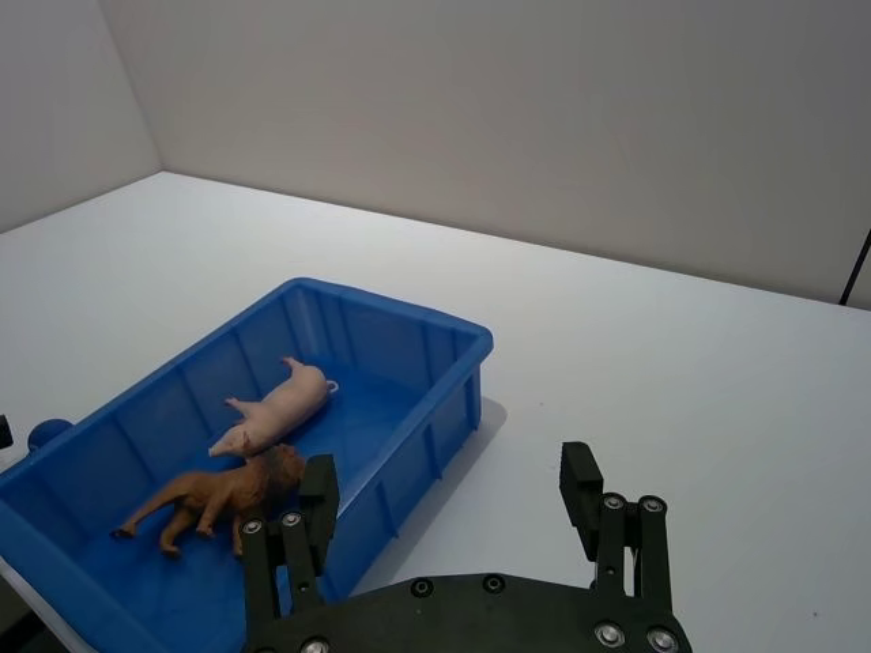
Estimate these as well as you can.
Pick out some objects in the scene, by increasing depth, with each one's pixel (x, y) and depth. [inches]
- brown lion figurine: [202, 498]; 12.1 in
- blue round object: [45, 431]; 13.4 in
- blue plastic bin: [407, 397]; 15.5 in

